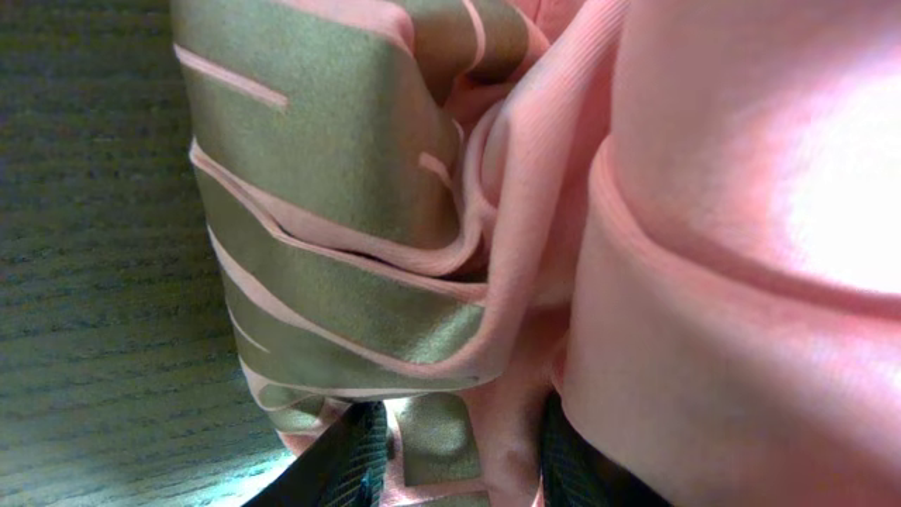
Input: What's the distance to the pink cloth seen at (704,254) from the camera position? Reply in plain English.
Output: Close to 5.7 centimetres.
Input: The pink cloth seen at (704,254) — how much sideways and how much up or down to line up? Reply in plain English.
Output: 3.2 centimetres right and 4.7 centimetres up, roughly.
